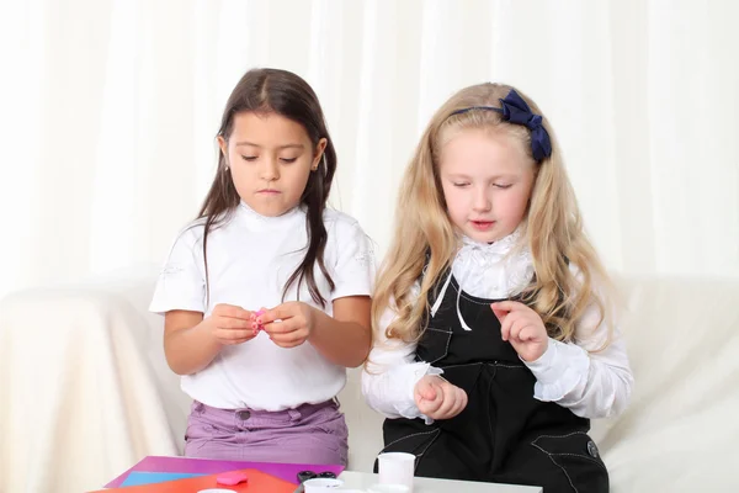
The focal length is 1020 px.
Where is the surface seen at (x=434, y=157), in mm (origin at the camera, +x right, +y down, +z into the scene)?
(115, -159, 1812)

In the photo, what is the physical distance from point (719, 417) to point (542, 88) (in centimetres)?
119

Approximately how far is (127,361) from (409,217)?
0.60 meters

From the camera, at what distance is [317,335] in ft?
5.49

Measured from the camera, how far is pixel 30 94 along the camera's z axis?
124 inches

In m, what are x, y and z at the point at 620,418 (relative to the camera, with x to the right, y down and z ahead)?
(0.49, 0.34, 1.99)

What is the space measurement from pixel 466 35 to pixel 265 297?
1275 millimetres

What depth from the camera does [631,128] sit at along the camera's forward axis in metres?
2.78

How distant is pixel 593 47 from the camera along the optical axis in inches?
109

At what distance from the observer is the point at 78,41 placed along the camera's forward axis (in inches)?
122

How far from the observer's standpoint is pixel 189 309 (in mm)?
1812

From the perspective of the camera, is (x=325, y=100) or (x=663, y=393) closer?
(x=663, y=393)

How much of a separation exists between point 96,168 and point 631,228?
5.22 ft

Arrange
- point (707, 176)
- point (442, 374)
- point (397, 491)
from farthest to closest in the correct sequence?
point (707, 176) → point (442, 374) → point (397, 491)

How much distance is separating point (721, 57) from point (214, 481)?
202cm

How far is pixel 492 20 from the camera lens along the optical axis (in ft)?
9.13

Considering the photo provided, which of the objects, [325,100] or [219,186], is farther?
[325,100]

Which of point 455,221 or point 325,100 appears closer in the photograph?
point 455,221

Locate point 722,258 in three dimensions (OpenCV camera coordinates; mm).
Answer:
(967, 32, 2789)

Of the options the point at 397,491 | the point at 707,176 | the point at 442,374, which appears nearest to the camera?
the point at 397,491

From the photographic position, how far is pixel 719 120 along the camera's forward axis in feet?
9.02

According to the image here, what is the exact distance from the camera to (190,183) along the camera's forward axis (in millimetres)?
2992

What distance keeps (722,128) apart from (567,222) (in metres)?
1.20
